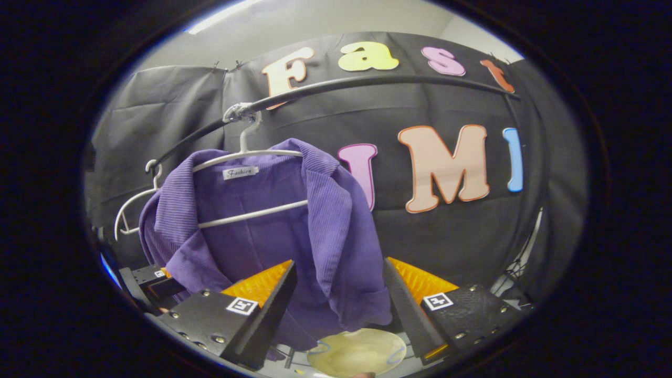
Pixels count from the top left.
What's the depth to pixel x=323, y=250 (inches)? About 9 in.
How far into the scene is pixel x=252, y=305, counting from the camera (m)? It's roughly 0.06 m from the lens.
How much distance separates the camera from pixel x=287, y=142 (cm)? The camera is 25 cm from pixel x=287, y=142.
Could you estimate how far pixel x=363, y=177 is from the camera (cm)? 53 cm.
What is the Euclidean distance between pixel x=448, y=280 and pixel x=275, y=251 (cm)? It comes to 69 cm.
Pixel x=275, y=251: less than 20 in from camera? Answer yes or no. Yes.
